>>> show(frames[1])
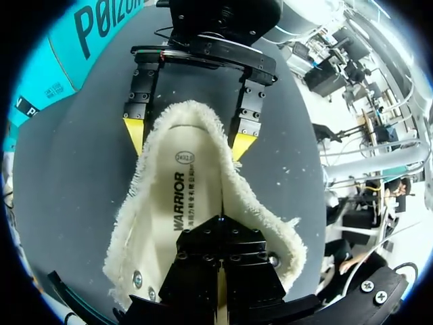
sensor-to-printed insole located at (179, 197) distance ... 4.7 in
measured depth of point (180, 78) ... 6.4 in
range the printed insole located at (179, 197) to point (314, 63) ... 89.9 in
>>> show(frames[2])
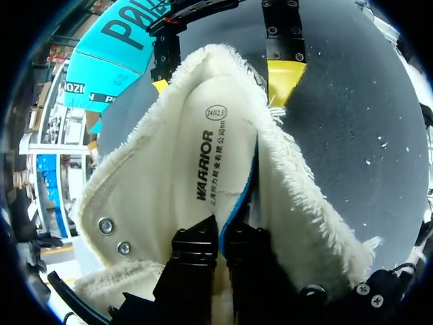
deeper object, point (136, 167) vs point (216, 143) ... point (216, 143)
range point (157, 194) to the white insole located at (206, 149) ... 1.8 in
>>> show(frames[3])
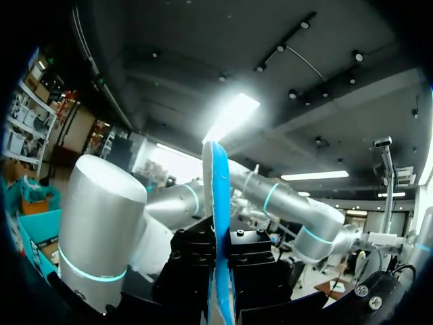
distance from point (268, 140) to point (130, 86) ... 138.2 in
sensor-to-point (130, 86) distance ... 97.8 in
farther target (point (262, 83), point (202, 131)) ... point (202, 131)
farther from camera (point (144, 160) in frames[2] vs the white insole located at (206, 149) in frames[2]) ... the white insole located at (206, 149) in frames[2]
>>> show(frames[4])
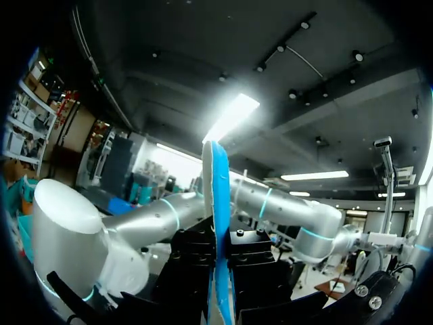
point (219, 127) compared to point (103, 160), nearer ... point (219, 127)
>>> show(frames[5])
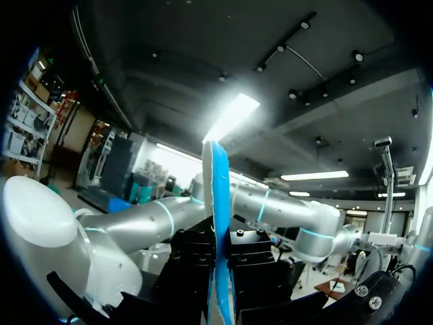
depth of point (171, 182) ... 156.7 in
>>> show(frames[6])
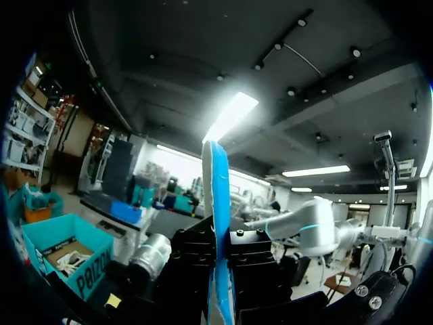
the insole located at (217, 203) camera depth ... 3.7 in
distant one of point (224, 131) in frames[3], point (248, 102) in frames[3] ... point (224, 131) in frames[3]
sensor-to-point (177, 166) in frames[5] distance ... 177.4 in
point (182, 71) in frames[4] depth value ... 78.0 in
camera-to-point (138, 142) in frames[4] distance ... 163.1 in
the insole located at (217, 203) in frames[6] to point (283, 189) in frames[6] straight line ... 219.5 in
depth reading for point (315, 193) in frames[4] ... 175.9 in
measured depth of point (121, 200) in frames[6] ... 53.8 in
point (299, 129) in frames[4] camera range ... 95.5 in
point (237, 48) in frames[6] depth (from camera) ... 53.9 in
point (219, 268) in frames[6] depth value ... 3.3 in
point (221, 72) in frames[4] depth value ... 72.7 in
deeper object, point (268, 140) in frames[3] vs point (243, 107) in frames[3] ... point (268, 140) in frames[3]
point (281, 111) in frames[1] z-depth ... 8.5 in
